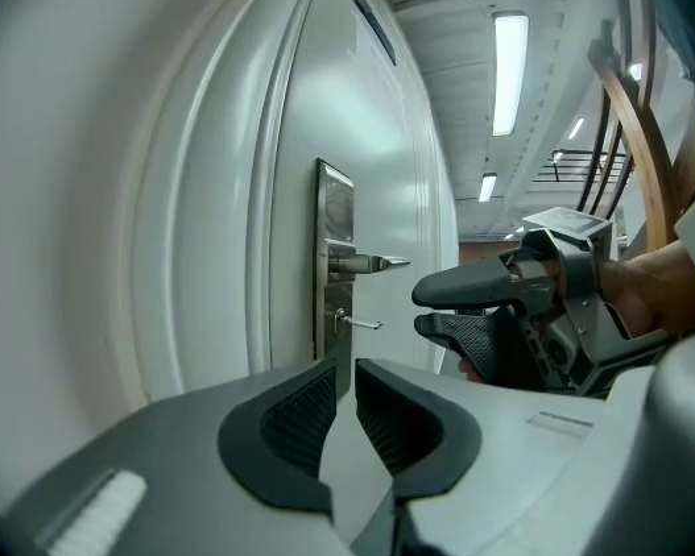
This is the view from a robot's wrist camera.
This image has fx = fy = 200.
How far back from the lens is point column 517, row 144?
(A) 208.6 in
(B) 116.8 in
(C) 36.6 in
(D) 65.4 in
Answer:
(D)
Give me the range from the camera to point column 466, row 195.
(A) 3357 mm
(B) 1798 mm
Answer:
(A)
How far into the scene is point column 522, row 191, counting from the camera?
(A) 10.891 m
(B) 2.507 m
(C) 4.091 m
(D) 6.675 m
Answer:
(B)
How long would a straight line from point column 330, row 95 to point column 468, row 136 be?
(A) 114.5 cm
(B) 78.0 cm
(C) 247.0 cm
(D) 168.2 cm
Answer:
(C)
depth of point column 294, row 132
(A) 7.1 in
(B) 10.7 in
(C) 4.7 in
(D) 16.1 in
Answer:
(A)
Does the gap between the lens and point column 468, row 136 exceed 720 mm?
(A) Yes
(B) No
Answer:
(A)
